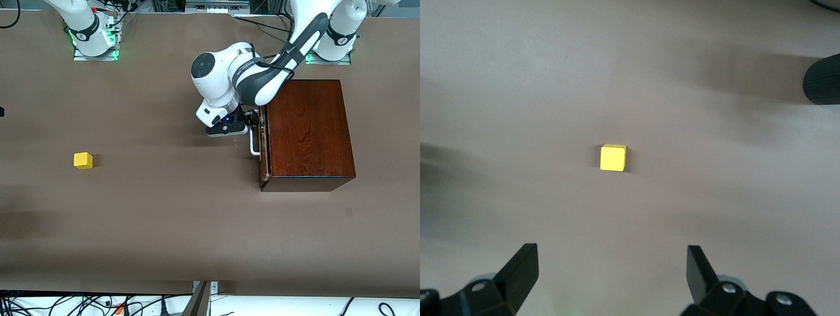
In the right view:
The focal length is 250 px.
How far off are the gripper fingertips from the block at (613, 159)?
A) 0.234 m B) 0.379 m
B) 0.379 m

